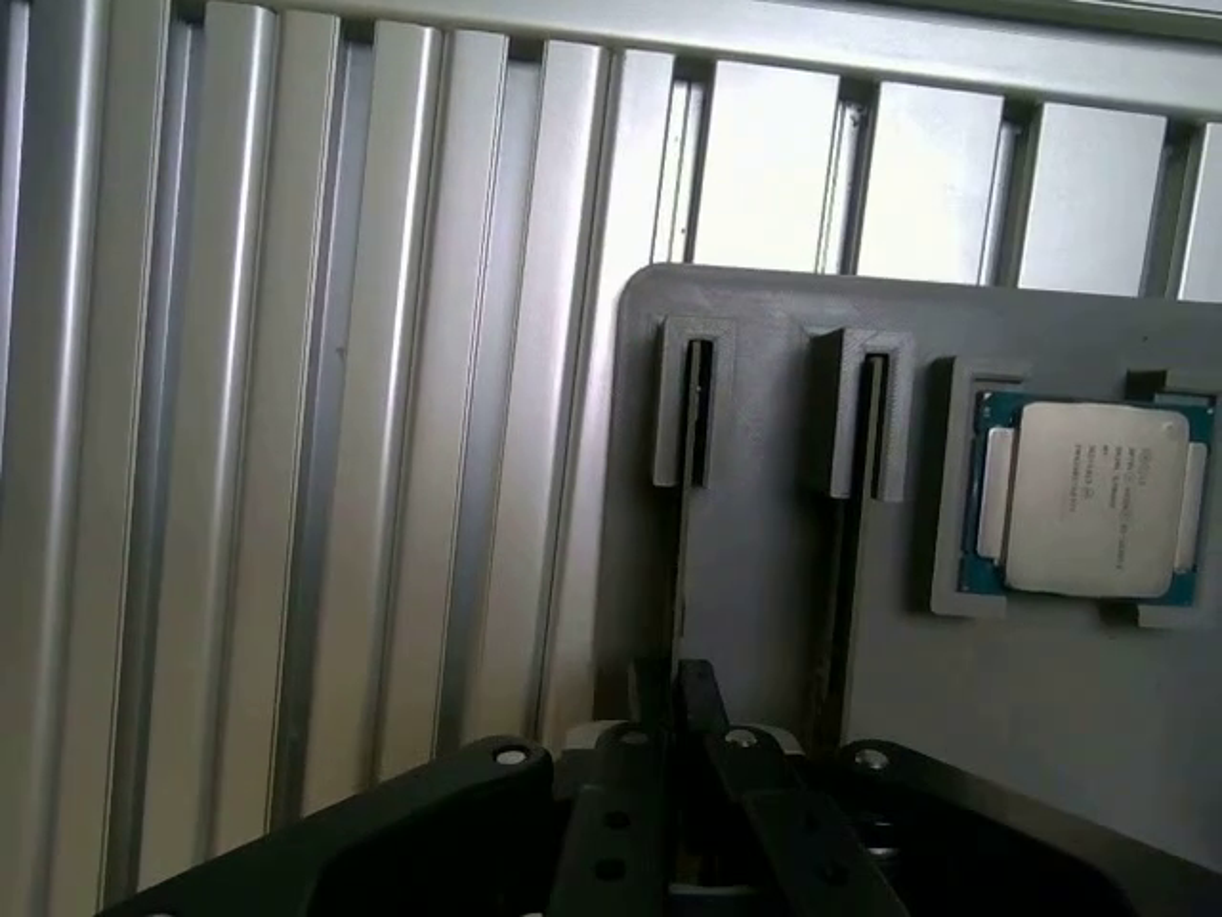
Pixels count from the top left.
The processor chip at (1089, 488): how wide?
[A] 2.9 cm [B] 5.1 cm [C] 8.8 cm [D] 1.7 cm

B

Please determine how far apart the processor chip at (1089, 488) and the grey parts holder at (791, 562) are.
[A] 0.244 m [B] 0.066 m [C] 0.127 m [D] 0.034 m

B

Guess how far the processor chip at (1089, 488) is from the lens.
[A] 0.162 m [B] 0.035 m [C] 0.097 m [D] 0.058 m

A

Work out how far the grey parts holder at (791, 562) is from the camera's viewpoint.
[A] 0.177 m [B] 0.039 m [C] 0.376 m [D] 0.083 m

A

